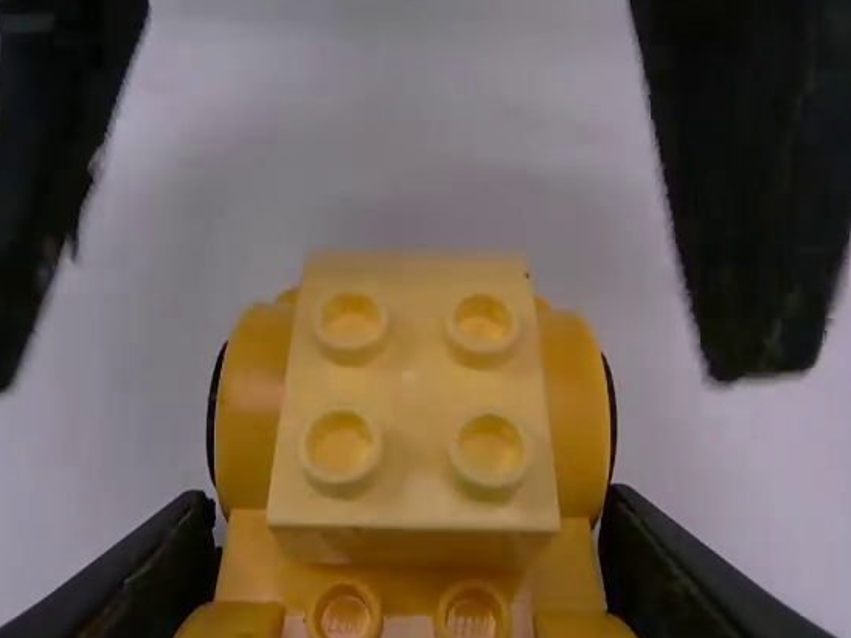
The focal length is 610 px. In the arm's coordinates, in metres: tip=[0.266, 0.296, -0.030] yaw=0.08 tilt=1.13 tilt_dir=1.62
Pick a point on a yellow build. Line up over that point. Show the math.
Yellow build: at (412, 388)
Spot straight below the gripper: (408, 523)
Gap right in the image ≈ 0.000 m
Gap up in the image ≈ 0.008 m
Image right, in the arm's axes = (cos(yaw), sin(yaw)) = (cos(0.08), sin(0.08)) = (0.997, 0.080)
Image up, in the arm's axes = (-sin(yaw), cos(yaw)) = (-0.080, 0.997)
Move = gap right × image right + gap up × image up = 0.000 × (0.997, 0.080) + 0.008 × (-0.080, 0.997) = (-0.001, 0.008) m
Target = tip + move = (0.266, 0.296) + (-0.001, 0.008) = (0.265, 0.304) m
Distance to move = √((-0.001)² + 0.008²) = 0.008 m
Lined up before the move (within 0.02 m)? 0.008 < 0.02, so yes
